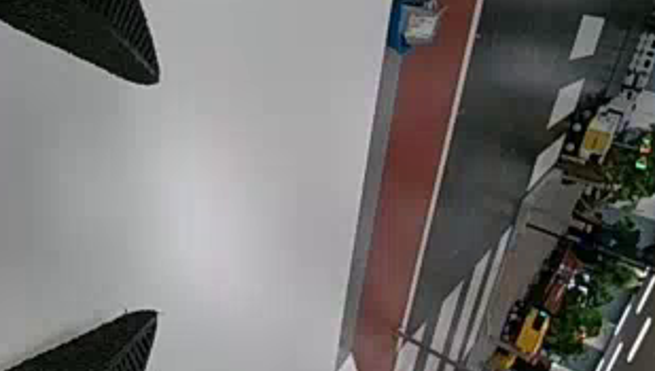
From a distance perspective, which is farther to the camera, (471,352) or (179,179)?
(471,352)

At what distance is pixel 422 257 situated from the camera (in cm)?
365.4

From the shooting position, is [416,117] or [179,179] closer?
[179,179]

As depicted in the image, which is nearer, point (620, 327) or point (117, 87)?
point (117, 87)

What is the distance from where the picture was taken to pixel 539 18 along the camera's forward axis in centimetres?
413.5

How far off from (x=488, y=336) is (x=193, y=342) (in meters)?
8.011

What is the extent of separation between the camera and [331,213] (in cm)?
56.9

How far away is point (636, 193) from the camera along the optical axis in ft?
27.072

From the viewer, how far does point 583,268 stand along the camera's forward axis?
9449 mm

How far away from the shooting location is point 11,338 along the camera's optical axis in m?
0.295

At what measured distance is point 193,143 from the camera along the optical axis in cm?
36.1

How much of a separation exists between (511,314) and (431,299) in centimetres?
532.6

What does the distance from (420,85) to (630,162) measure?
7.270 meters

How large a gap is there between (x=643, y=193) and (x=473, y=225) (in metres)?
5.651

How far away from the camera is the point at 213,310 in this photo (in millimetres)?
447

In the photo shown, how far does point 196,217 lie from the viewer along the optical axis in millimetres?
390

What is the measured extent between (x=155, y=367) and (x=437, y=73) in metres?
2.790

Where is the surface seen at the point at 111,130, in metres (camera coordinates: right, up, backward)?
(-0.141, 0.036, -0.304)

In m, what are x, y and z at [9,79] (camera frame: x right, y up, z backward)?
(-0.169, 0.057, -0.249)

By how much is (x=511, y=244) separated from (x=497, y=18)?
4170 millimetres

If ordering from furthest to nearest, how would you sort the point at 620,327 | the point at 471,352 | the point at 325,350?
1. the point at 620,327
2. the point at 471,352
3. the point at 325,350

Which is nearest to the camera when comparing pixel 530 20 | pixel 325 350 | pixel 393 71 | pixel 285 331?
pixel 285 331

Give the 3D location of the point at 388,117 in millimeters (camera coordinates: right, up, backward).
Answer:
(397, 434, -2953)
